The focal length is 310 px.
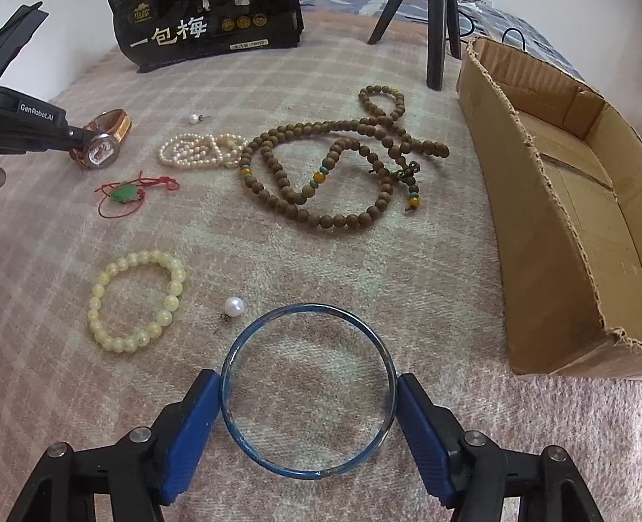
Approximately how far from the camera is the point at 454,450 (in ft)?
0.209

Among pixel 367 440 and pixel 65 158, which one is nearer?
pixel 367 440

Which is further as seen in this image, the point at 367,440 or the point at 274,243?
the point at 274,243

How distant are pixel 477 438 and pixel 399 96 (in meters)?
0.236

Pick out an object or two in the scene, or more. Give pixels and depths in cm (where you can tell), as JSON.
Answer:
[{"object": "white pearl strand", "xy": [197, 149]}, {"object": "brown bead necklace", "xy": [332, 219]}, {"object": "small pearl stud", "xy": [193, 118], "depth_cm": 21.5}, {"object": "cream bead bracelet", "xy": [135, 342]}, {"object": "open cardboard box", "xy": [602, 227]}, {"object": "red-corded green pendant", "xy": [127, 193], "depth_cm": 17.4}]

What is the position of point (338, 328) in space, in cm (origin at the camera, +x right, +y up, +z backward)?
(0.8, -2.9, -12.8)

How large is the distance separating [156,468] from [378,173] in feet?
0.561

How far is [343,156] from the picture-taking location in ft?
0.605

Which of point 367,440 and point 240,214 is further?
point 240,214

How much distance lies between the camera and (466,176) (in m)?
0.175

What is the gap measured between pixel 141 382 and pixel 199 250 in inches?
2.84

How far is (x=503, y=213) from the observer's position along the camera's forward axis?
135mm

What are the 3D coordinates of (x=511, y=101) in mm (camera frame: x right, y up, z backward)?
(180, 155, -220)

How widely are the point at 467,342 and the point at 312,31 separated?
16.45 inches

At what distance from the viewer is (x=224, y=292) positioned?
13.7 cm

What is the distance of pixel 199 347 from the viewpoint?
0.124 meters

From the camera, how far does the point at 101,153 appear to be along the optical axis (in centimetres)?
18.9

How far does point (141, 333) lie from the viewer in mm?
123
